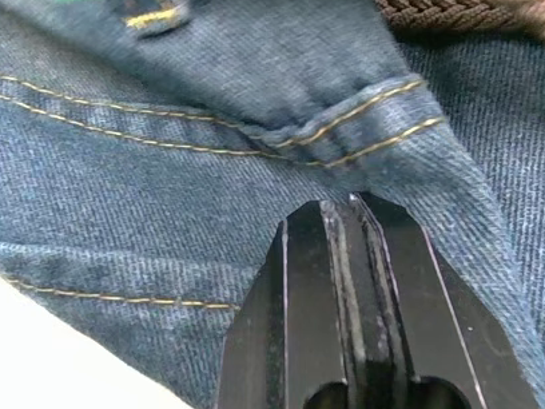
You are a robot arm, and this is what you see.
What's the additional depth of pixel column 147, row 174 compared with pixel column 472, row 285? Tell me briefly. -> Looks like 23 mm.
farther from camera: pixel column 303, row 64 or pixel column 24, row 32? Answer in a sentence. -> Pixel column 24, row 32 sits farther back.
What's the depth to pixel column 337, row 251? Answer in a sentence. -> Its depth is about 72 mm.
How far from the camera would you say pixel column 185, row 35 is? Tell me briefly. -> Looks like 86 mm.
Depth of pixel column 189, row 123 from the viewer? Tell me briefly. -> 102 mm.
